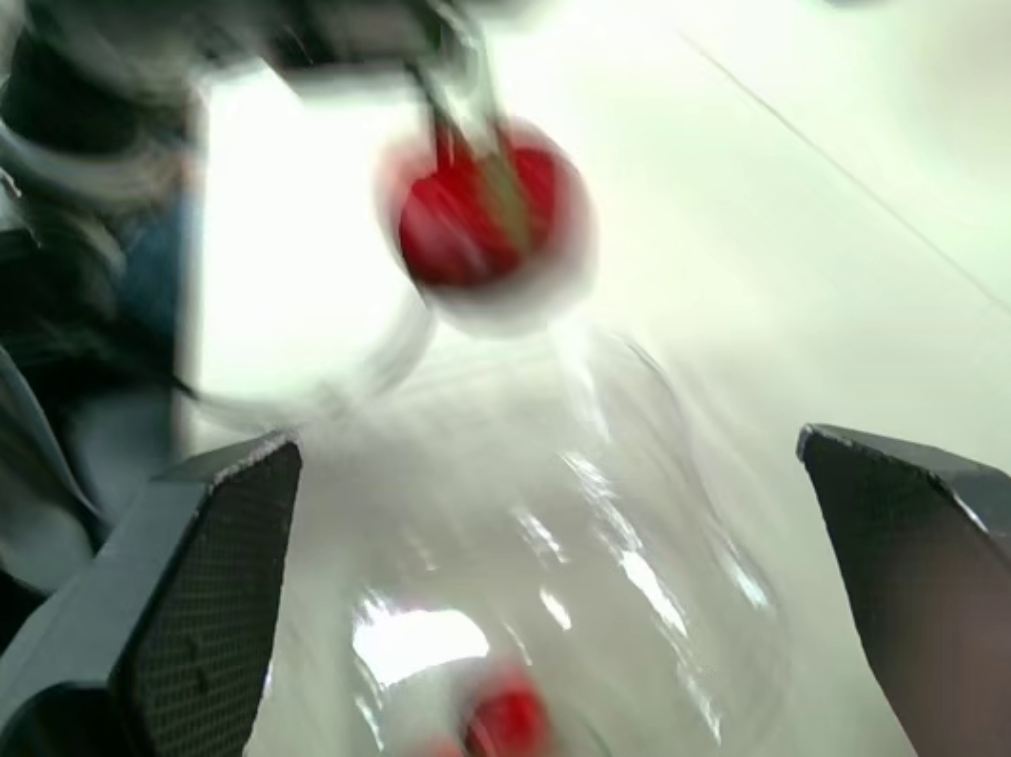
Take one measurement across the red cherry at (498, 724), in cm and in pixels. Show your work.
Real size ≈ 2.7 cm
Opposite edges: (468, 724), (550, 724)
Apparent size = 550 - 468 = 82 px
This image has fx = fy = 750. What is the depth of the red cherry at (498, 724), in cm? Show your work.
Depth = focal length * real size / apparent size = 750 * 2.7 / 82 = 24.7 cm
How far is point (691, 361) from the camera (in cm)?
34.7
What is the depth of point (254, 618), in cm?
8.0
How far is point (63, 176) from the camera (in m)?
0.274
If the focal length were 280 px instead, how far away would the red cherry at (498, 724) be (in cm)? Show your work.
Depth = focal length * real size / apparent size = 280 * 2.7 / 82 = 9.2 cm
